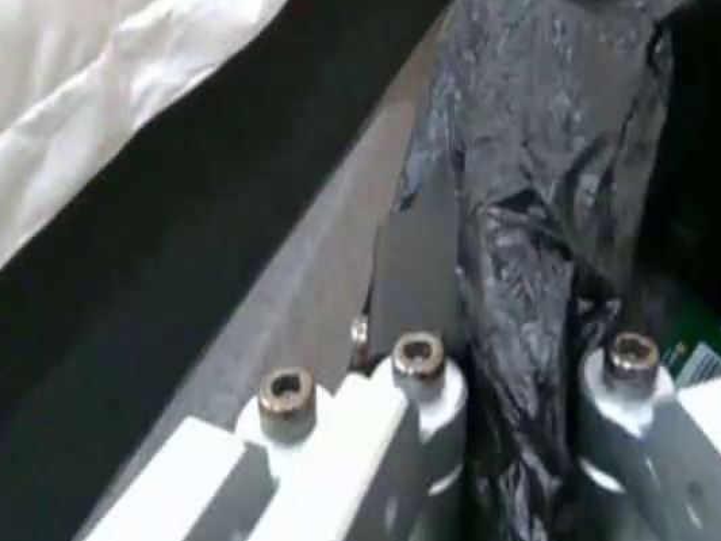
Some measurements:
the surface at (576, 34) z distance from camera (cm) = 12
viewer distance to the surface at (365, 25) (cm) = 49
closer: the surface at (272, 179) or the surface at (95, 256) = surface at (95, 256)
